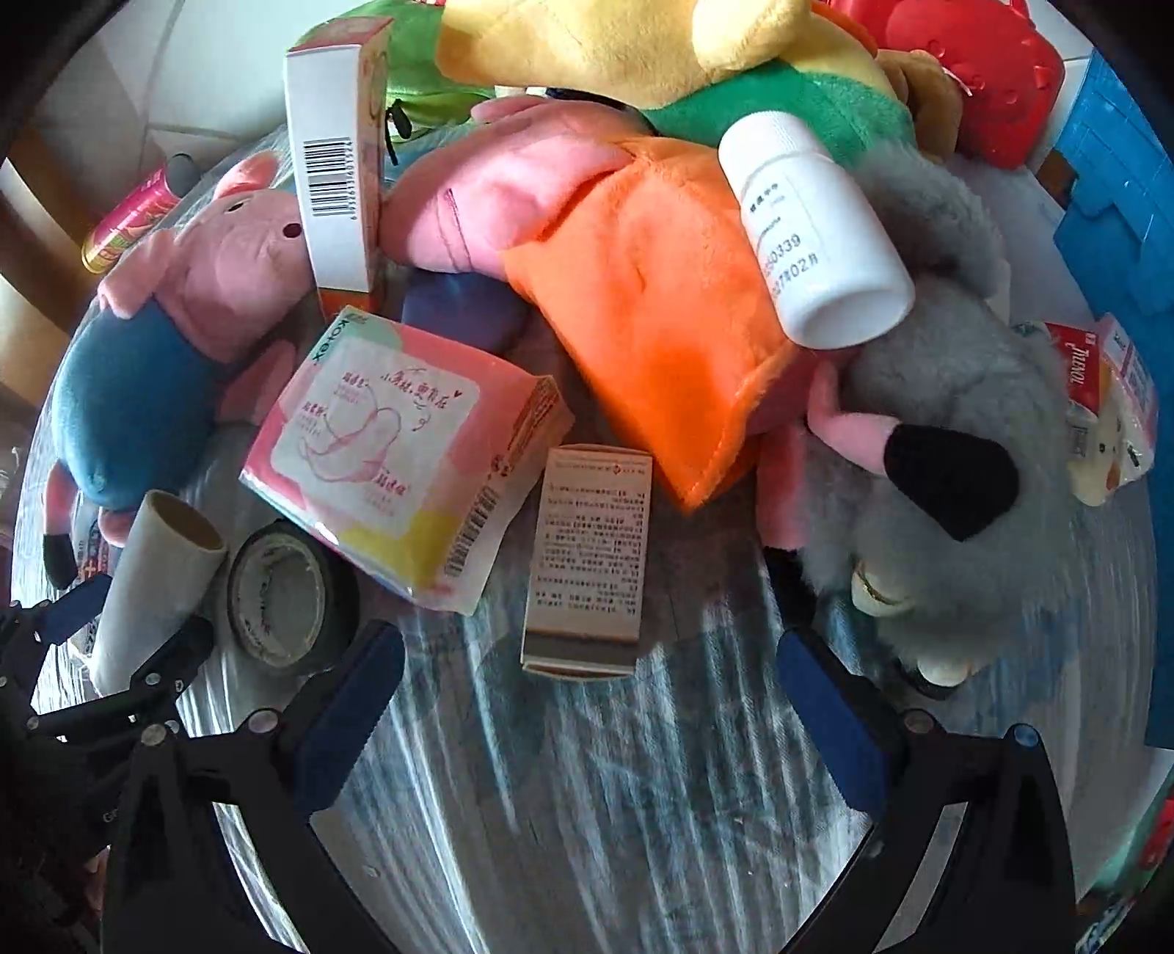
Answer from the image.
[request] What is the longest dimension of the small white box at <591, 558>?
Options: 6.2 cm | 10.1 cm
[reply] 6.2 cm
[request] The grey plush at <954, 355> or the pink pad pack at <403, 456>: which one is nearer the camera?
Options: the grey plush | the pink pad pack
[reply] the grey plush
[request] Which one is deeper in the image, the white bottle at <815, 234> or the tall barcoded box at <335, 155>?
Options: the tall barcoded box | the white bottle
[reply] the tall barcoded box
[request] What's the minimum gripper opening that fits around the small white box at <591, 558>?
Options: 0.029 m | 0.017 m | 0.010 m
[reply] 0.029 m
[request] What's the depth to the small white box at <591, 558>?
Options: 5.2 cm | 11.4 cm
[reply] 11.4 cm
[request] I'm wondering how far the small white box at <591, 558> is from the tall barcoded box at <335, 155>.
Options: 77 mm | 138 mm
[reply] 138 mm
